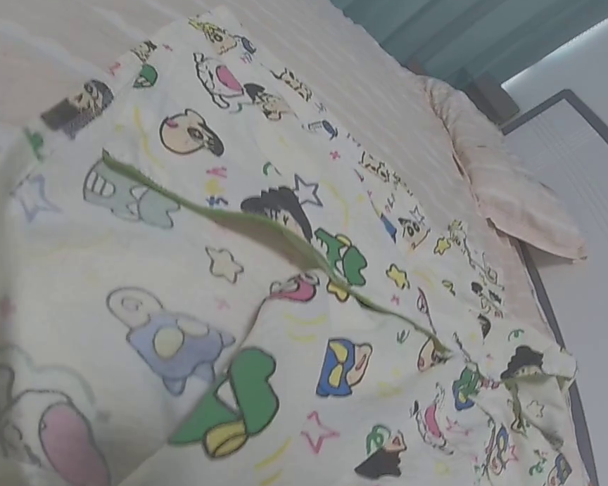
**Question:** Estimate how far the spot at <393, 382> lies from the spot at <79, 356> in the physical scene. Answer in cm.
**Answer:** 18.1 cm

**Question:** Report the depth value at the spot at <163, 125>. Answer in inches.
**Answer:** 7.9 in

